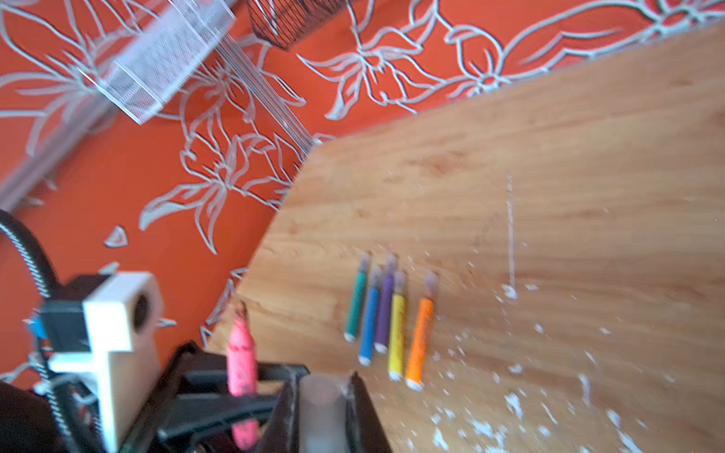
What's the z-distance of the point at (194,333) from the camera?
66.5 centimeters
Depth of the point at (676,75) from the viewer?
41.7 centimeters
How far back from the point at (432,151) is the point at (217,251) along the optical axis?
12.5 centimeters
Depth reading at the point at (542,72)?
56.8 centimeters
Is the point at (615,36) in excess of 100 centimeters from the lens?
no
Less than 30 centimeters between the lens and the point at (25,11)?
no
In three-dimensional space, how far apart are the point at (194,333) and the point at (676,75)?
88.0 centimeters
